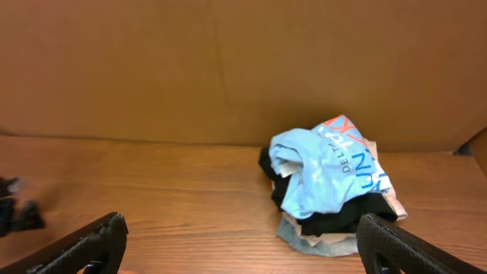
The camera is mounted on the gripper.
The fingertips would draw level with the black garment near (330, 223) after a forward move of 11.7 inches.
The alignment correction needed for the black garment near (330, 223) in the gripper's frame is 6.8 inches right and 11.2 inches down.
